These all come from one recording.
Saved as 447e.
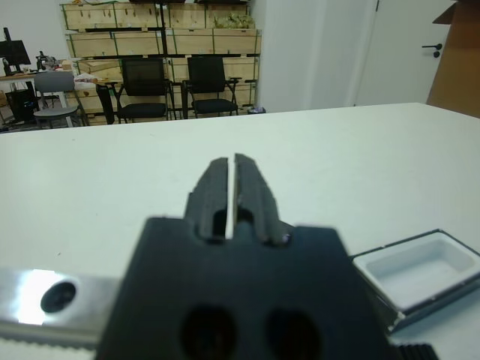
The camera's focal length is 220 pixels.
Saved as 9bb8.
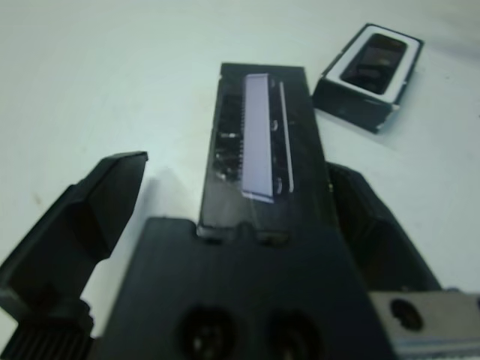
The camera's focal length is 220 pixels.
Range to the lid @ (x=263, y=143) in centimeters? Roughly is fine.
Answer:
It's 11 centimetres away.
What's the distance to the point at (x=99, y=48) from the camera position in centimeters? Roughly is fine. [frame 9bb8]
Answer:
The camera is 20 centimetres from the point at (x=99, y=48).
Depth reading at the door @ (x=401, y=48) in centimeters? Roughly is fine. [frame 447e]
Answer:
Somewhere near 215 centimetres.
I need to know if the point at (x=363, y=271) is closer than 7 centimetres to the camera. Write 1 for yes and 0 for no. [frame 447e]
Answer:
0
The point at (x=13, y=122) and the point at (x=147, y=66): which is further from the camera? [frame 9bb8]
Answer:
The point at (x=147, y=66) is more distant.
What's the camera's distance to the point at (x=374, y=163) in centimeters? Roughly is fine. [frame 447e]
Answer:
Around 37 centimetres.
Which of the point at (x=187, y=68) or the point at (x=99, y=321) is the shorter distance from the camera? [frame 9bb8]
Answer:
The point at (x=99, y=321) is in front.
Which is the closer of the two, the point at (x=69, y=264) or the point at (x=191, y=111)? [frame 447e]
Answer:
It's the point at (x=69, y=264).
